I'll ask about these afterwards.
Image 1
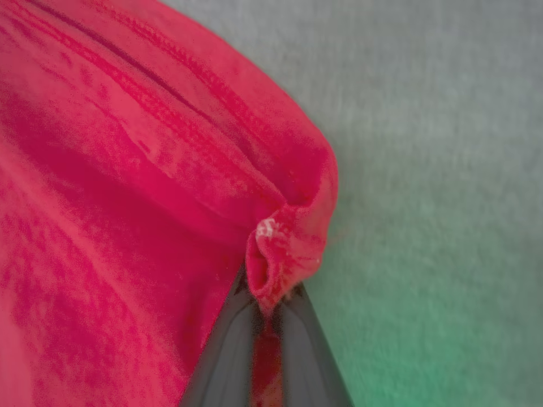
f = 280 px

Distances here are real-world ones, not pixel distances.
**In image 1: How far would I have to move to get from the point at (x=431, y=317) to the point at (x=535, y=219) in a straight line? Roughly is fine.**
5 cm

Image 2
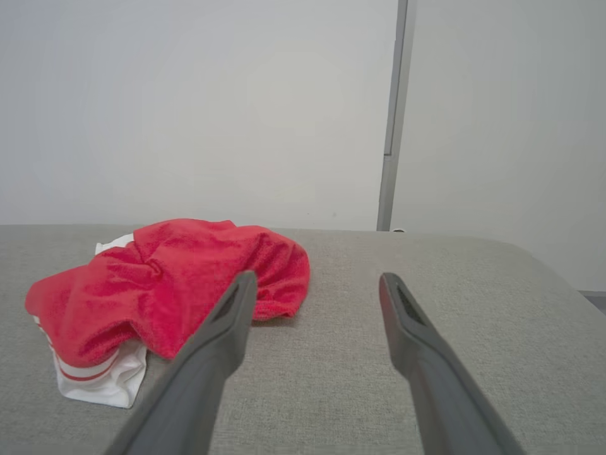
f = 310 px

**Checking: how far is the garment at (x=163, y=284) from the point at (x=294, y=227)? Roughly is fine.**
49 cm

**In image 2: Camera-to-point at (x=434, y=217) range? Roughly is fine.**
73 cm

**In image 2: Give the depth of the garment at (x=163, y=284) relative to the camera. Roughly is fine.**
27 cm

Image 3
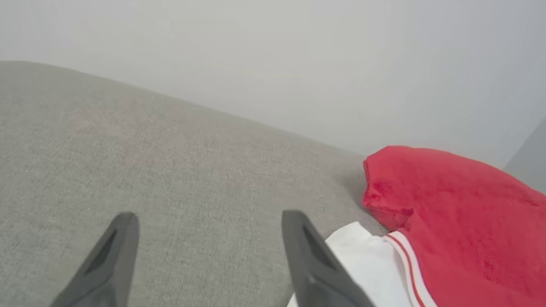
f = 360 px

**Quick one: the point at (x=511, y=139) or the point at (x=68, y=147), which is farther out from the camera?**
The point at (x=511, y=139)

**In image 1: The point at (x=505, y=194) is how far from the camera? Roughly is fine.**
9 cm

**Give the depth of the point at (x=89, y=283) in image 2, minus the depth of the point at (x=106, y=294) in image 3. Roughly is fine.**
18 cm

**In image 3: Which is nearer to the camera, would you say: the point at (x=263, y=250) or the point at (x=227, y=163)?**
The point at (x=263, y=250)

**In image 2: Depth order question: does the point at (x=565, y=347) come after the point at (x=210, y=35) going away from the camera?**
No

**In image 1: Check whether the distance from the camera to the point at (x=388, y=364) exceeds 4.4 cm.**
Yes

